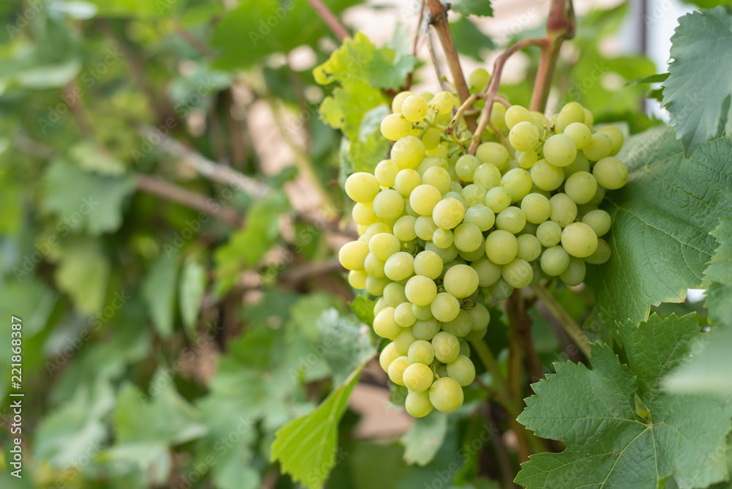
object width the grape bunch: 112 mm
the grape bunch depth value: 334 mm
